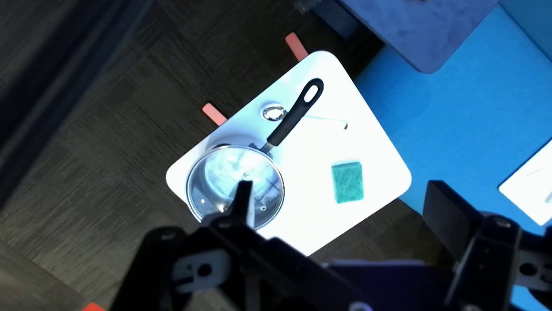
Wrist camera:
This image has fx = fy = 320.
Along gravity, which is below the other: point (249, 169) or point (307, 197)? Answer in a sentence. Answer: It's point (307, 197).
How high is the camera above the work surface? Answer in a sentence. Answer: The camera is at 58.7 centimetres.
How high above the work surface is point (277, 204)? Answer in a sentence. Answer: It's 10.2 centimetres up.
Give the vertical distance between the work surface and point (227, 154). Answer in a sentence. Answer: It's 5.5 centimetres up.
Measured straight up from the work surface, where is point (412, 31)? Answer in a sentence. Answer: It's 13.2 centimetres up.
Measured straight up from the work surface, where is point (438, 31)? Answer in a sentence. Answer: Its height is 13.3 centimetres.
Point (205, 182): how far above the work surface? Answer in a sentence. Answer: It's 5.4 centimetres up.
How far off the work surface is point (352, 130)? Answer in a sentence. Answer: Its height is 0.0 centimetres.
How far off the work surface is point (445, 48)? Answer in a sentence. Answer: Its height is 13.4 centimetres.
